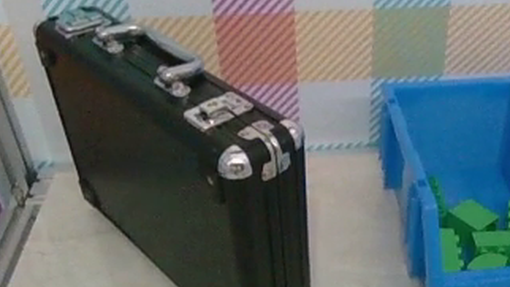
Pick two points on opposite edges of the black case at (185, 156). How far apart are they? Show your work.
True size ≈ 30.9 cm
Edges: (45, 22), (309, 275)
Size in the image = √((309 - 45)² + (275 - 22)²) = 366 px
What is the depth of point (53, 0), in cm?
64.1
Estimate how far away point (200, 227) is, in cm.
45.0
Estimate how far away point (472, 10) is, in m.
0.704
